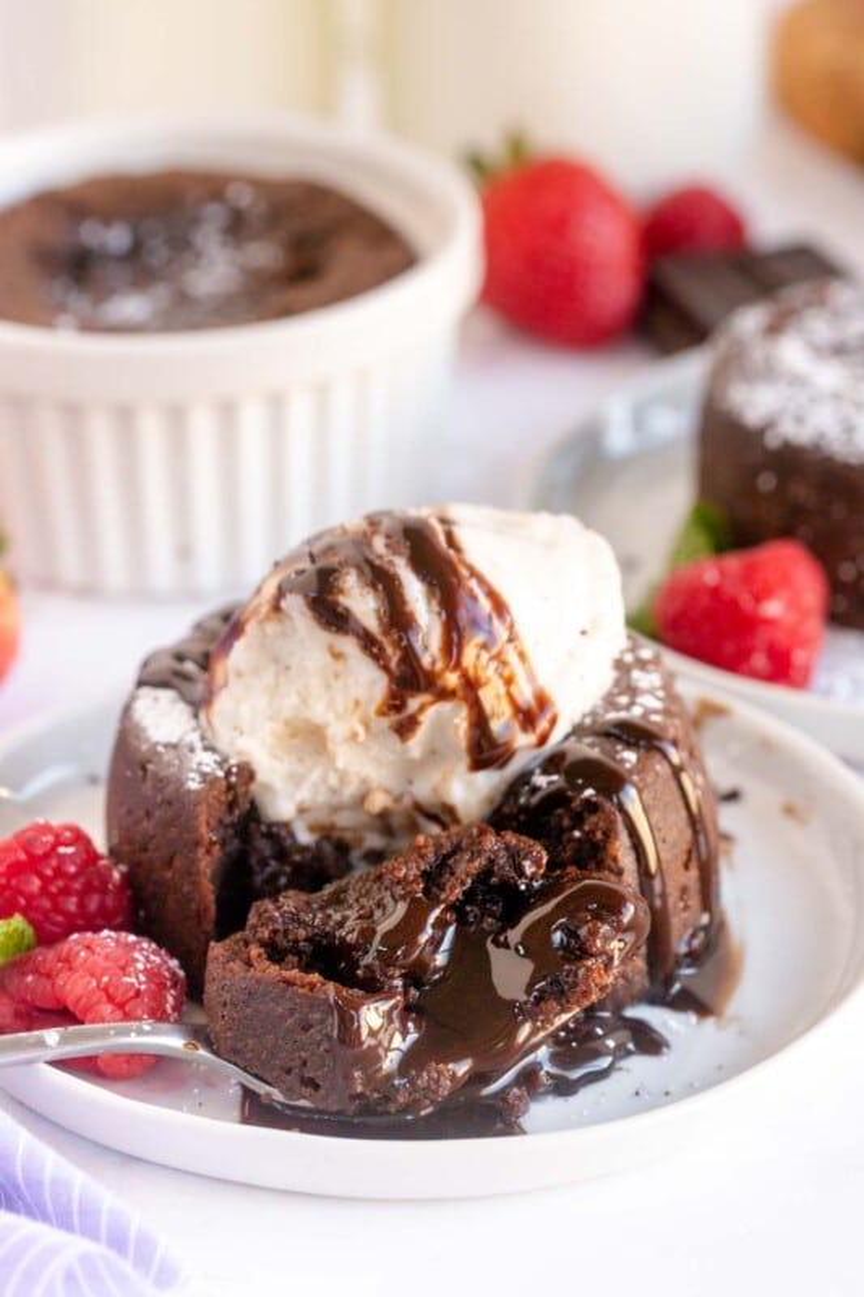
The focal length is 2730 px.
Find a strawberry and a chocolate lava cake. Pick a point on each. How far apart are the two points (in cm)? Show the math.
Strawberry: at (561, 252), depth ~ 51.2 cm
Chocolate lava cake: at (454, 890), depth ~ 30.8 cm
Gap across the image ~ 10.4 cm
Depth gap = 51.2 - 30.8 = 20.4 cm
Total distance = sqrt(gap across the image**2 + depth gap**2) = sqrt(10.4**2 + 20.4**2) = 22.9 cm
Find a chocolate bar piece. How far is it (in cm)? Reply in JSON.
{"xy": [718, 289], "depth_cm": 51.2}
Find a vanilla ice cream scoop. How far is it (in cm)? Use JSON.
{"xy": [414, 667], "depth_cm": 31.7}
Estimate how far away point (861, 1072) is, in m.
0.322
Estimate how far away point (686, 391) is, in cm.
48.6
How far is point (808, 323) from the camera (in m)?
0.453
